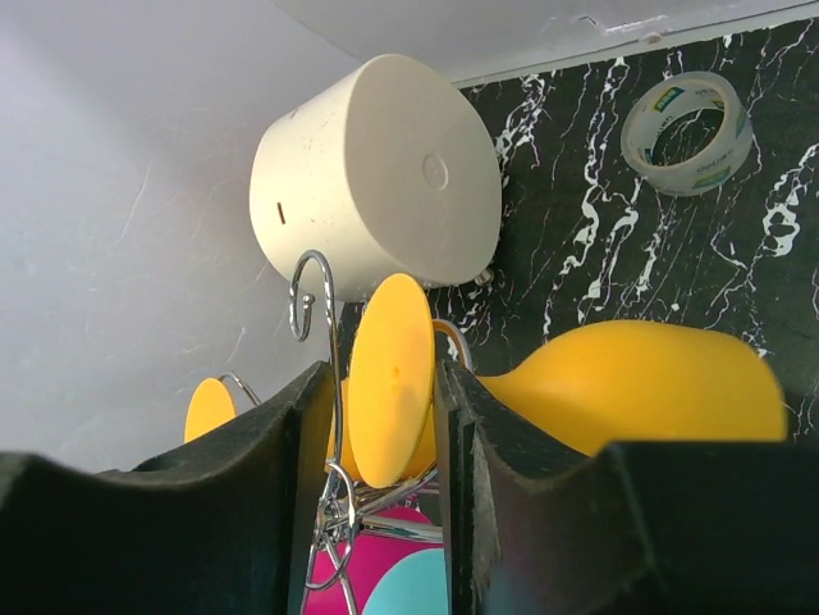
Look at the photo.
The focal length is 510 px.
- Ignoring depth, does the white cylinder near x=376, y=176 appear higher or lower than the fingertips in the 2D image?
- higher
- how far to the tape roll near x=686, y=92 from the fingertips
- 43.9 centimetres
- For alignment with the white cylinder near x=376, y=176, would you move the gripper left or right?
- left
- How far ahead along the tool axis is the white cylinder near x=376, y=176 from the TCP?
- 30.2 centimetres
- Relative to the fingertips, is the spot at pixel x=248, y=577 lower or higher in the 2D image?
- lower
